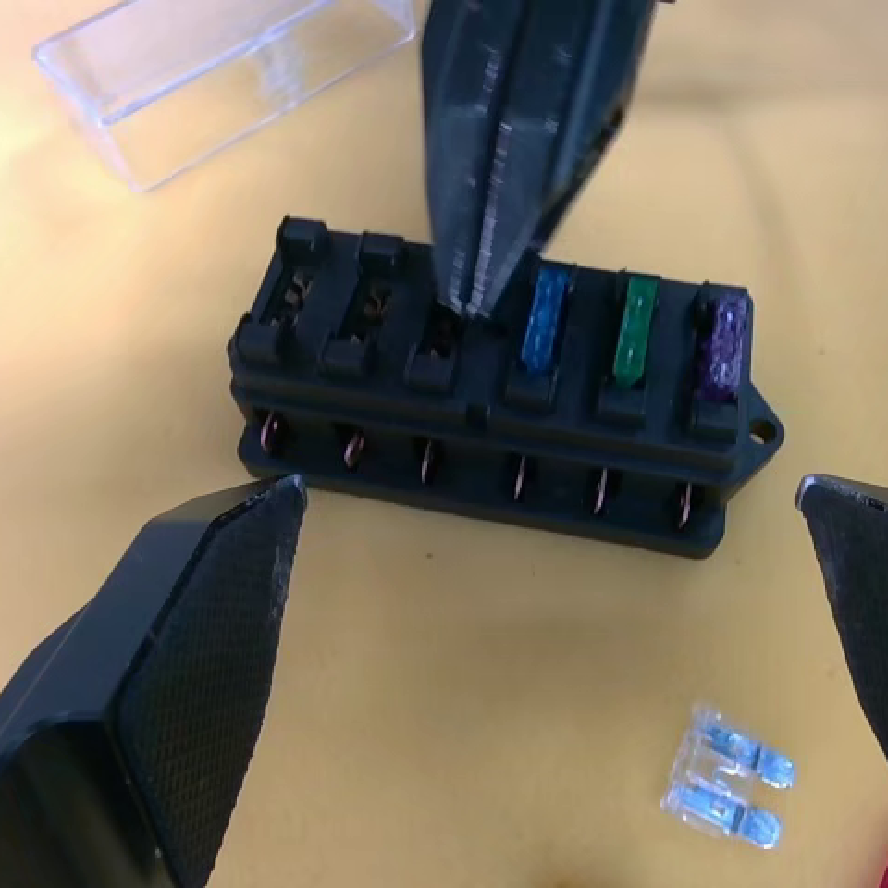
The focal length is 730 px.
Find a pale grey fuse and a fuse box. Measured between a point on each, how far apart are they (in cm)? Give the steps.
Pale grey fuse: pixel (729, 777), depth ≈ 11.8 cm
Fuse box: pixel (502, 398), depth ≈ 12.4 cm
Difference across the image ≈ 7.3 cm
Depth difference = 12.4 − 11.8 = 0.6 cm
Total distance = √(difference across the image² + depth difference²) = √(7.3² + 0.6²) = 7.3 cm
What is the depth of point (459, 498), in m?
0.14
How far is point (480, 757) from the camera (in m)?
0.12
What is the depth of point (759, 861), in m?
0.11
